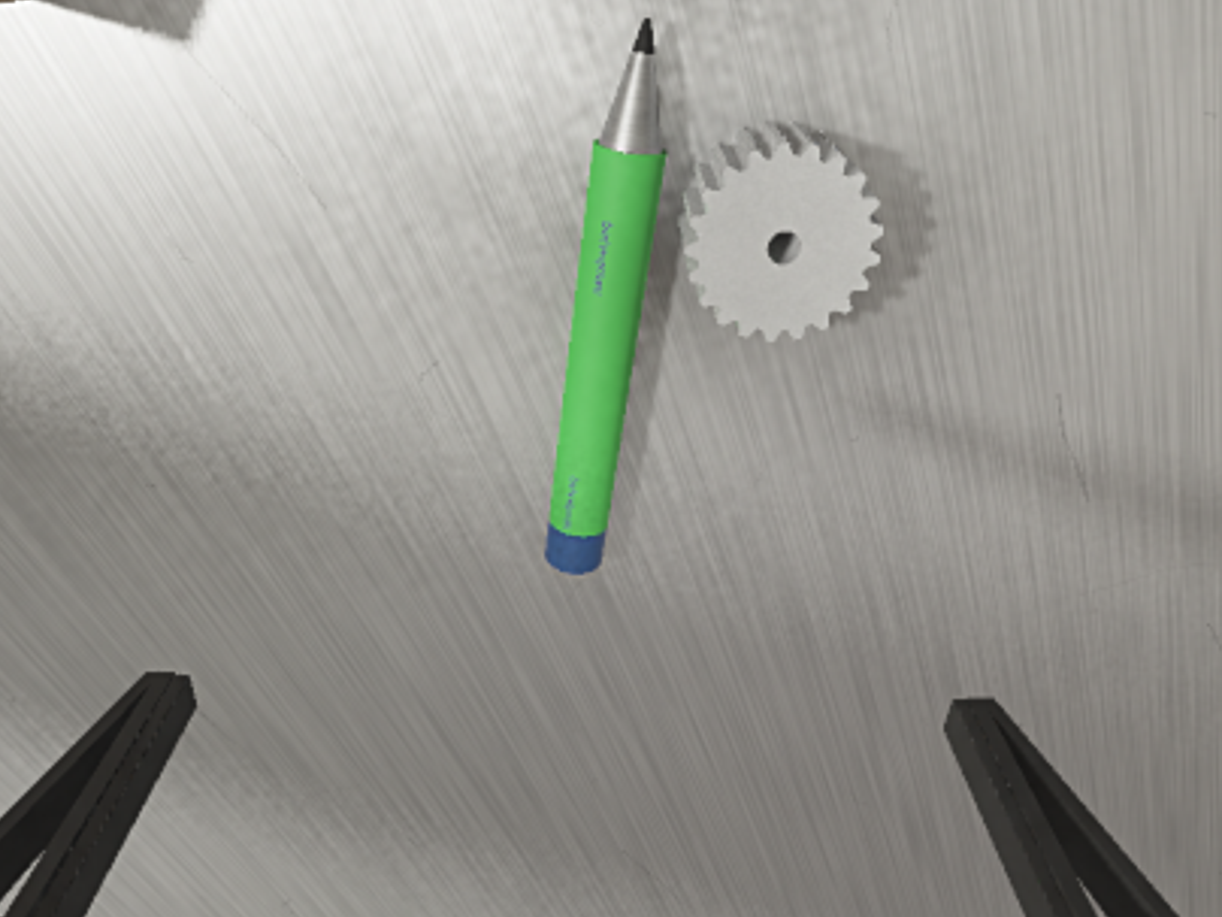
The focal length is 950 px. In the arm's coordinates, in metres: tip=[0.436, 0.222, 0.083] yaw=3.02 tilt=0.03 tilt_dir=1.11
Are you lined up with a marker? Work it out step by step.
Marker: at (606, 313)
Spot straight below the gripper: (595, 286)
Offset right in the image ≈ 0.003 m
Offset up in the image ≈ -0.005 m
Image right, in the arm's axes = (cos(yaw), sin(yaw)) = (cos(3.02), sin(3.02)) = (-0.993, 0.121)
Image up, in the arm's axes = (-sin(yaw), cos(yaw)) = (-0.121, -0.993)
Move = offset right × image right + offset up × image up = 0.003 × (-0.993, 0.121) + (-0.005) × (-0.121, -0.993) = (-0.002, 0.005) m
New position = tip + move = (0.436, 0.222) + (-0.002, 0.005) = (0.434, 0.227) m
Distance to move = √((-0.002)² + 0.005²) = 0.005 m
Lined up (within 0.02 m)? 0.005 < 0.02, so yes
